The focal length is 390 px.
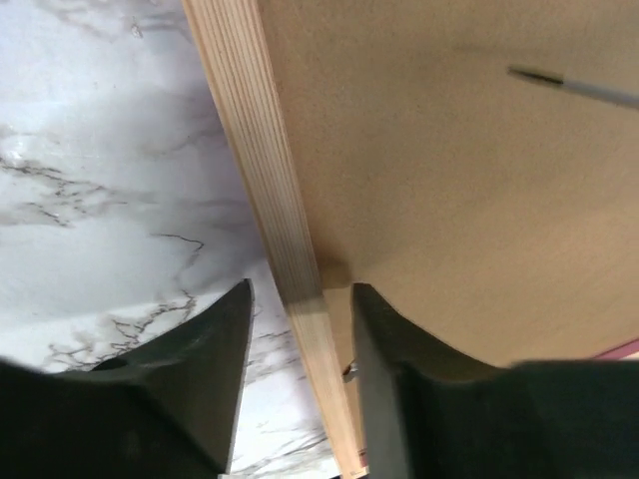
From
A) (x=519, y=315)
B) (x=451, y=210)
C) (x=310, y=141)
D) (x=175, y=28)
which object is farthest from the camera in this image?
(x=519, y=315)

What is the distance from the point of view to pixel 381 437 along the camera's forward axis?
0.09 m

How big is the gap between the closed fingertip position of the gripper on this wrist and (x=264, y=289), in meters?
0.02

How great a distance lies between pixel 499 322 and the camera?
0.707 ft

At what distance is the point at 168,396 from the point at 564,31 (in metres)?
0.14

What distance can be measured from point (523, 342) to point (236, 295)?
0.638 ft

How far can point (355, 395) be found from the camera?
0.21 m

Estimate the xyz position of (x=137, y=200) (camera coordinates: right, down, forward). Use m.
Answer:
(-0.058, -0.014, 0.121)

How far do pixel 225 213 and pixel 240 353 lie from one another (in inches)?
1.86

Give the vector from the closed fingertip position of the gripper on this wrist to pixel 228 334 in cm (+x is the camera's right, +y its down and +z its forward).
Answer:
(-2.0, 0.6, -4.1)

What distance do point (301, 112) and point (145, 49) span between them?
0.04 m

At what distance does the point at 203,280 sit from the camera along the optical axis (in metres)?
0.15

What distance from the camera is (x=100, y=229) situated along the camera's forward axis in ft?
0.40

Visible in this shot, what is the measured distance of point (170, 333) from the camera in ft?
0.31

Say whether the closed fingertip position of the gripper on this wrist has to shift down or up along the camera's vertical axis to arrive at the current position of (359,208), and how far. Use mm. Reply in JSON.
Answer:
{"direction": "up", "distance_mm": 32}

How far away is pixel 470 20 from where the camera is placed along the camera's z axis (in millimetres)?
108

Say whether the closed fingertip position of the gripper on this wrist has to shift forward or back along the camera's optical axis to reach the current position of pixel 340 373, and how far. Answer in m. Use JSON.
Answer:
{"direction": "forward", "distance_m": 0.032}

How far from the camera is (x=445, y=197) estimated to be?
14.7cm

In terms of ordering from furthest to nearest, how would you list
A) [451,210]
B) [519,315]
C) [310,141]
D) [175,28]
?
1. [519,315]
2. [451,210]
3. [310,141]
4. [175,28]

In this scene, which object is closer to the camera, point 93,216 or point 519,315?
point 93,216

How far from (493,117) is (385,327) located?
0.08 metres

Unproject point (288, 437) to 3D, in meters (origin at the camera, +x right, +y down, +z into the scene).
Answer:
(-0.021, 0.121, 0.244)

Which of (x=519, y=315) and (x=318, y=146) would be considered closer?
(x=318, y=146)

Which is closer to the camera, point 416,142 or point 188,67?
point 188,67

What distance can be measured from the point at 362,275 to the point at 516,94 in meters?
0.09

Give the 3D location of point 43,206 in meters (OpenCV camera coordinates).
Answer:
(-0.082, -0.011, 0.113)

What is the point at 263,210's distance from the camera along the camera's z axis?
0.12 meters
